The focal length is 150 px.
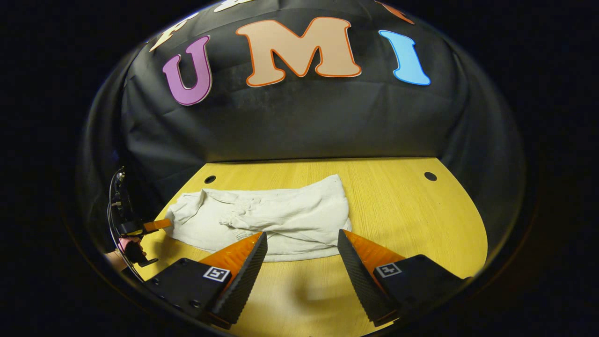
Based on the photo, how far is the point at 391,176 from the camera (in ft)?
1.478

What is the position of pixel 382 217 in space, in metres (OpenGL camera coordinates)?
(0.208, -0.129, -0.324)

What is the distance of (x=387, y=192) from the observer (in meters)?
0.391

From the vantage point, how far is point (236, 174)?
59.4 centimetres

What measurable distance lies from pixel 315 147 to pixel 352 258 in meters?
0.475

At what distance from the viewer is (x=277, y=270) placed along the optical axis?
9.69 inches

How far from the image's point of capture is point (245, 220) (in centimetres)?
30.4

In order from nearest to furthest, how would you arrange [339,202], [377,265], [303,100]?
[377,265]
[339,202]
[303,100]

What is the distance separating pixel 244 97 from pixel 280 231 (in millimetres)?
457

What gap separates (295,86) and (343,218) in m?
0.430

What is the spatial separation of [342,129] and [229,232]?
51.2 centimetres

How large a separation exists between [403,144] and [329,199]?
0.412m

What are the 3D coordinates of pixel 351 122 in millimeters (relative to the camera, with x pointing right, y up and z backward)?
(169, 188, -451)

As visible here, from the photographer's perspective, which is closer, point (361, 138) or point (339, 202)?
point (339, 202)

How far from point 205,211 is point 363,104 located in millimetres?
670

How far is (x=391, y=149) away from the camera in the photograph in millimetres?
498

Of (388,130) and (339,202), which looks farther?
(388,130)

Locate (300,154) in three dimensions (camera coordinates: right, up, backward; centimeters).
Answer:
(0.2, 7.7, -56.8)

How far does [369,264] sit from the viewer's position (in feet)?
0.263

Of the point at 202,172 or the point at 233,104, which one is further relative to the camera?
the point at 202,172

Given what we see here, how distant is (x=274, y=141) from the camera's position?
529mm

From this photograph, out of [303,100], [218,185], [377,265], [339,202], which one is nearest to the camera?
[377,265]

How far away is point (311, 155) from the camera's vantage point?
56.8 cm
